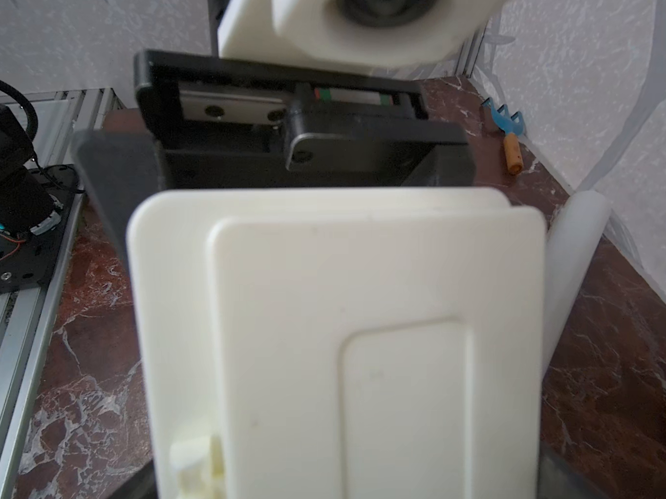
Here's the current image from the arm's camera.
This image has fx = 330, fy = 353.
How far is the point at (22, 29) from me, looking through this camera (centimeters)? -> Around 58.3 cm
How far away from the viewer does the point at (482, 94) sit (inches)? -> Around 26.7 in
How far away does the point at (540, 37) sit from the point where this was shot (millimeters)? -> Around 565 mm
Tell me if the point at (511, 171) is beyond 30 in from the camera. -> No
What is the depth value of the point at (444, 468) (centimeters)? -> Around 6.9 cm
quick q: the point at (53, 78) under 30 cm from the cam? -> No
